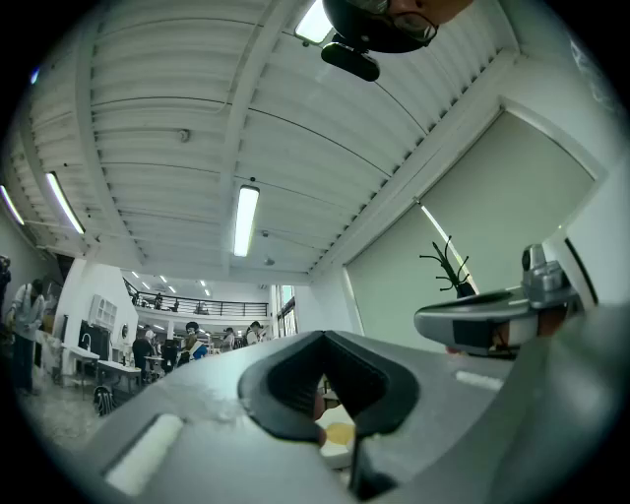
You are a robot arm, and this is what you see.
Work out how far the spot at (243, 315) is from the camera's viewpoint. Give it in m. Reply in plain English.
In camera coordinates, the spot at (243, 315) has a depth of 4.338 m.
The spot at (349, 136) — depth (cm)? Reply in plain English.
The spot at (349, 136) is at a depth of 129.1 cm.
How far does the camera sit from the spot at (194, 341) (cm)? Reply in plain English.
From where the picture was taken, the spot at (194, 341) is about 161.1 cm away.
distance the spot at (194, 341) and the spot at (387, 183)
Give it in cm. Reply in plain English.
The spot at (194, 341) and the spot at (387, 183) sit about 359.4 cm from each other.
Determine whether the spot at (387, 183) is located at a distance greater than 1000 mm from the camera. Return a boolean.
True
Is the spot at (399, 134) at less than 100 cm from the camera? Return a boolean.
False
